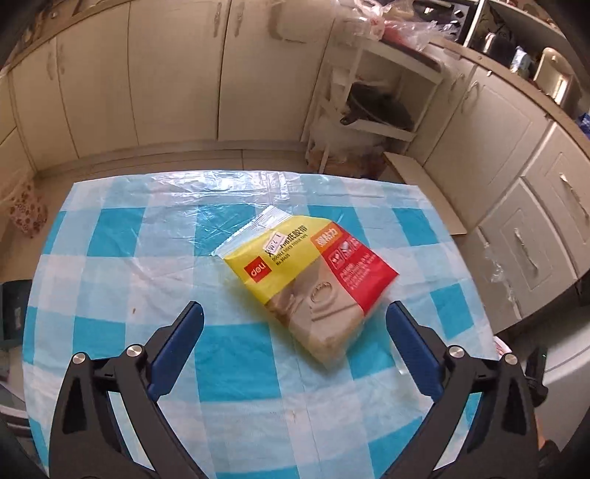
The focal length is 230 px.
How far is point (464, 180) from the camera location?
0.578m

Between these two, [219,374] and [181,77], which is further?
[181,77]

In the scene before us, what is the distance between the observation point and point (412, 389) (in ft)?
0.451

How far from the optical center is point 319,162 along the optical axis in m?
0.848

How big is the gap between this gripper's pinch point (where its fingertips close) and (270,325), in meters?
0.039

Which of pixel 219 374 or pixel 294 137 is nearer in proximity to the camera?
pixel 219 374

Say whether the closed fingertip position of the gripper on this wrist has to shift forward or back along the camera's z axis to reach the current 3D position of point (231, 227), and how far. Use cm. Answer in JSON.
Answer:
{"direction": "forward", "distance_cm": 6.4}

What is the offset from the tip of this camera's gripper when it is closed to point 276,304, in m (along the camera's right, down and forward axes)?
(-0.010, 0.005, 0.004)

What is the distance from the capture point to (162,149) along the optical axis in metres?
0.822

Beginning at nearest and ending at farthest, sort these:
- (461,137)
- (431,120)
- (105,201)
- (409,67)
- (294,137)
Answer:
1. (105,201)
2. (409,67)
3. (461,137)
4. (431,120)
5. (294,137)

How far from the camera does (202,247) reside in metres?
0.178

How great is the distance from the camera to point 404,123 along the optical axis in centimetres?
72.6

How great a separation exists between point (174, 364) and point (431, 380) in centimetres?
10.0

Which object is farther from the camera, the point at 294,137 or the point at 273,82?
the point at 294,137

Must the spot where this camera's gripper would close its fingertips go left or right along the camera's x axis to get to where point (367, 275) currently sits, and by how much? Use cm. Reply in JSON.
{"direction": "right", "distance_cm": 4.9}

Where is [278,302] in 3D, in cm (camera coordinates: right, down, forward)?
(-0.9, 3.9, 13.5)

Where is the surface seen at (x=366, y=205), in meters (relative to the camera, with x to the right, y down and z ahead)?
(0.084, -0.040, 0.252)

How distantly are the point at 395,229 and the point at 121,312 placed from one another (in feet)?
0.905

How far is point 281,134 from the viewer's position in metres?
0.908

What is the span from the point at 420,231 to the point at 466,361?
0.723 feet

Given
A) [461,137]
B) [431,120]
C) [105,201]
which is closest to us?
[105,201]

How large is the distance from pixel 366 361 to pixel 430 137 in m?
0.859

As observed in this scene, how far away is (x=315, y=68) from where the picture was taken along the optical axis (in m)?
0.681

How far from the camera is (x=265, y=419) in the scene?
11.3 centimetres

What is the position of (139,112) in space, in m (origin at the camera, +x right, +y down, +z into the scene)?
(-0.615, -0.504, 0.646)

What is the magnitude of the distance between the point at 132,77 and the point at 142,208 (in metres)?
0.797

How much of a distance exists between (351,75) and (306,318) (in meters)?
0.716
